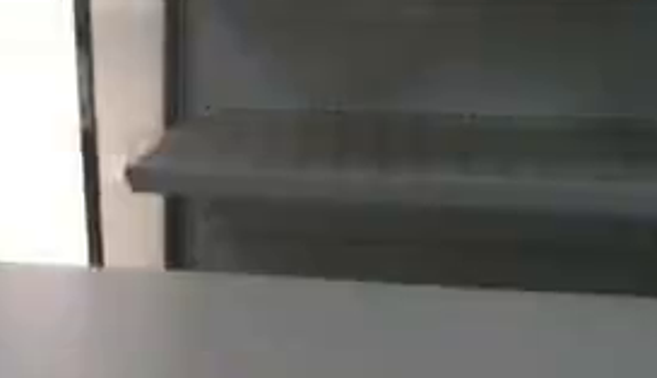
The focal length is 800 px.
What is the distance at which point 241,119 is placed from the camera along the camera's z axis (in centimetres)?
139.0

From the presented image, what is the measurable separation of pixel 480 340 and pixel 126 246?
131.2cm

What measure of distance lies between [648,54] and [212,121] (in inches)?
28.60

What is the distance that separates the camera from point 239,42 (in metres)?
1.45

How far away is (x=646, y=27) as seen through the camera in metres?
1.40

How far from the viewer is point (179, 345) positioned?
1.482 ft

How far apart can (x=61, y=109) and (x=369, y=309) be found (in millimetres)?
1374

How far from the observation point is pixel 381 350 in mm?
460

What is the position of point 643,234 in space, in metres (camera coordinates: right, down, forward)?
(0.534, 0.083, 1.450)

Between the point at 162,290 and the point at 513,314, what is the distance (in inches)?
9.02

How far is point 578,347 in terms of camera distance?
47.8 cm

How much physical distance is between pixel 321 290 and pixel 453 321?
0.300 ft

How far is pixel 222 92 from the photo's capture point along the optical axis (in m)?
1.47

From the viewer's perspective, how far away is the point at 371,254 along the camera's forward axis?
1.50 metres

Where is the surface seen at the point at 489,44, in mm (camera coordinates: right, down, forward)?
(264, -239, 1423)

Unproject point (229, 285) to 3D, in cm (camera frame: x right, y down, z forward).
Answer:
(-6.9, 6.6, 54.1)

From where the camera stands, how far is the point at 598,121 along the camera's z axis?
1.44 metres
